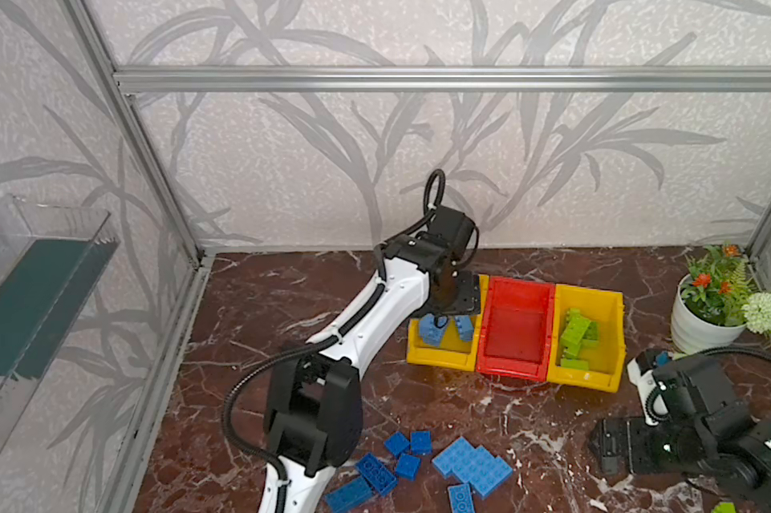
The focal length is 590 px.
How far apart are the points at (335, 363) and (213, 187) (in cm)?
69.2
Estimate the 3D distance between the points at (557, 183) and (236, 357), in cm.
68.8
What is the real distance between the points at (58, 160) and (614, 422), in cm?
85.9
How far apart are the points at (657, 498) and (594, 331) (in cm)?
30.1
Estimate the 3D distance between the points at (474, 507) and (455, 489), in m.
0.043
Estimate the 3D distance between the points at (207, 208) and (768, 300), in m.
1.040
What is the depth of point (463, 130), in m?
1.061
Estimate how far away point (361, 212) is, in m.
1.204
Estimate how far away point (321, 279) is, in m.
1.188
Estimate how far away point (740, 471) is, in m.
0.529
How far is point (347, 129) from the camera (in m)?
1.056
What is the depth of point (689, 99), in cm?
102.0
